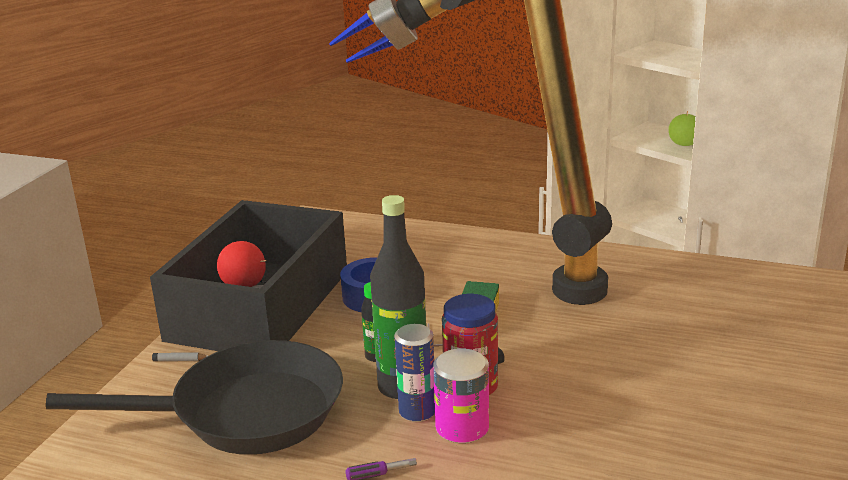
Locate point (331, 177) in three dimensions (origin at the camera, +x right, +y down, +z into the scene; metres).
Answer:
(-0.388, -0.262, 4.122)

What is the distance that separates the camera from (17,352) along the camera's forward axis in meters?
2.749

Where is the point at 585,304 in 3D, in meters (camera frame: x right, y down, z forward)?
(0.271, 0.108, 1.647)

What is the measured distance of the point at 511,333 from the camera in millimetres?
1577

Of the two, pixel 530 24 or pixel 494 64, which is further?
pixel 494 64

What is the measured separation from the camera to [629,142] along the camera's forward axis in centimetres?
250.6

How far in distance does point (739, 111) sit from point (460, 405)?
3.738ft

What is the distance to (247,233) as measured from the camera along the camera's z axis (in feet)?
5.906

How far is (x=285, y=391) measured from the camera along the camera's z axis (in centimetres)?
145.0

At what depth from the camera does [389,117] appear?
4.764m

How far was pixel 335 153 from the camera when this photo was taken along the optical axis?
14.323ft

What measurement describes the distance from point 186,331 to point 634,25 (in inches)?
56.82

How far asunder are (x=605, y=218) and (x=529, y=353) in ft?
0.887

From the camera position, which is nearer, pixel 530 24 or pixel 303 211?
pixel 530 24

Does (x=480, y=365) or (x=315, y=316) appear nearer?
(x=480, y=365)

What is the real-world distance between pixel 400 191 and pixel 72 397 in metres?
2.682

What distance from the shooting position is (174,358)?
1.533 metres

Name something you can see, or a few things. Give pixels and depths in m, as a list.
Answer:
- bottle (394, 292): 1.349 m
